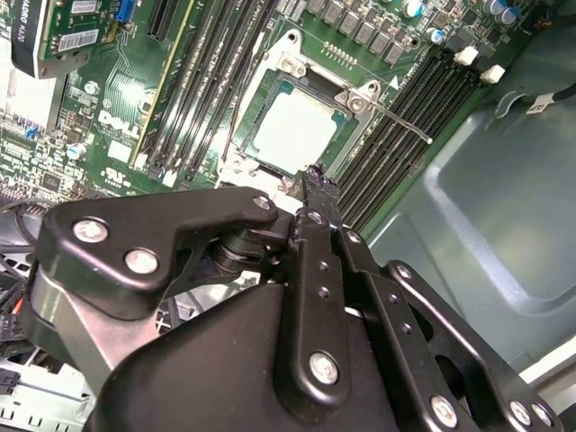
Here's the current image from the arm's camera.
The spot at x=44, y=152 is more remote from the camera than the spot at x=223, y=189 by 4.9 inches.
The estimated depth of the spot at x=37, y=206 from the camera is 10.1 inches.
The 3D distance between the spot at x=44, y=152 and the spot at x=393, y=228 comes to 9.6 inches.
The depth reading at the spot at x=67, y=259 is 2.5 inches.
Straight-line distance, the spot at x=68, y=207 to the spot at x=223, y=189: 1.8 inches.
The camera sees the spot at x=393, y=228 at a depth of 9.9 inches.
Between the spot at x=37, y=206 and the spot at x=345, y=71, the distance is 9.2 inches.
